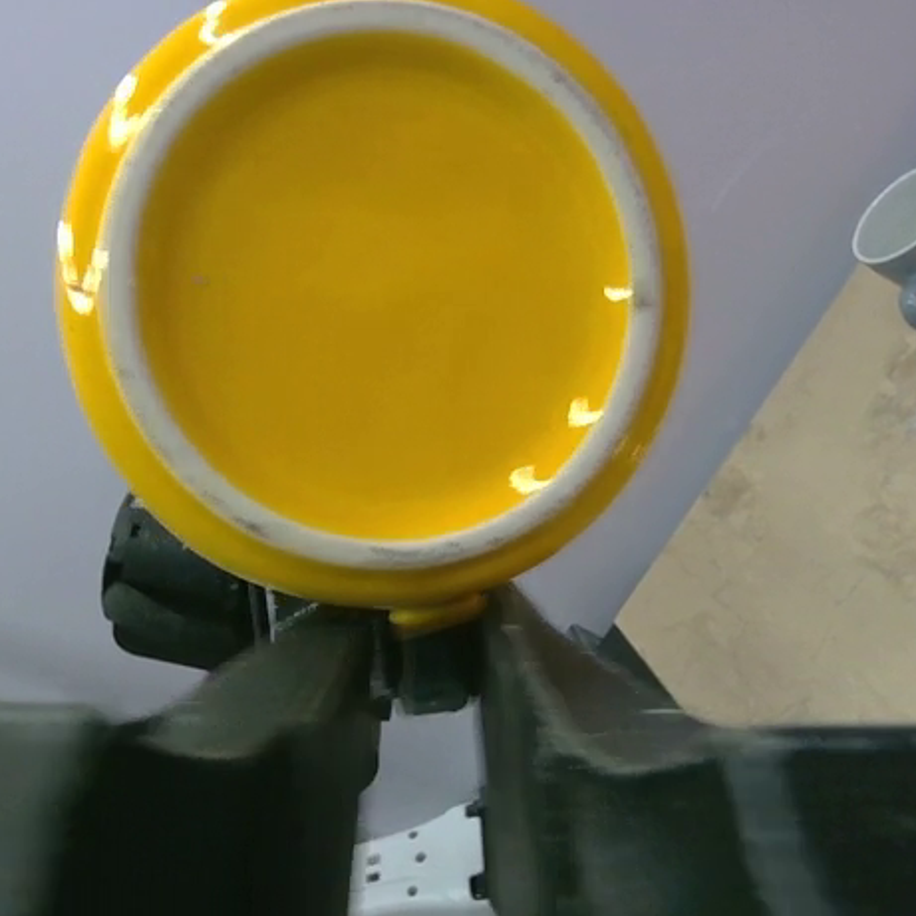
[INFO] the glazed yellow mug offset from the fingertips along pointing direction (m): 0.013
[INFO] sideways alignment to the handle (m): right 0.290
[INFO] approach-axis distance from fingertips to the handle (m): 0.300
